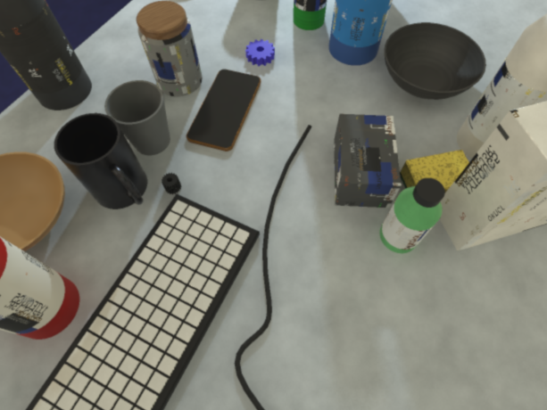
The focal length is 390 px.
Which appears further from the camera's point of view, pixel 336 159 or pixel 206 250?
pixel 336 159

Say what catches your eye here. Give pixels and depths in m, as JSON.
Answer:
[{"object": "mug", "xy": [101, 172], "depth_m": 0.468}, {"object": "jar", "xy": [169, 47], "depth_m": 0.548}, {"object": "gear", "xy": [171, 183], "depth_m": 0.542}]

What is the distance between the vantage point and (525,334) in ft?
1.540

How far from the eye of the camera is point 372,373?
1.484ft

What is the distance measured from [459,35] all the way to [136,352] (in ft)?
2.190

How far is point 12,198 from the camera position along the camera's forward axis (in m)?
0.554

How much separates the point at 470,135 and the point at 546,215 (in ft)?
0.479

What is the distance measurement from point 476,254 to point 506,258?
0.037 metres

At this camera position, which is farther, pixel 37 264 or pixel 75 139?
pixel 75 139

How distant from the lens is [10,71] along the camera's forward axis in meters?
1.938

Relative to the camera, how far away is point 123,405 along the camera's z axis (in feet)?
1.396

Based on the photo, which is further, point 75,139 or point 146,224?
point 146,224

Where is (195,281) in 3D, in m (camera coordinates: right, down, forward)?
(-0.095, 0.093, 0.485)

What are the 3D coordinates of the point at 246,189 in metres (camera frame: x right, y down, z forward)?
(-0.038, -0.023, 0.562)

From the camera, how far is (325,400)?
1.446 feet

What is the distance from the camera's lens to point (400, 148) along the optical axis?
23.30 inches

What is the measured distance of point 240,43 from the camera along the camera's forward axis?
2.295 feet

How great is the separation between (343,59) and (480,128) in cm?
25.7
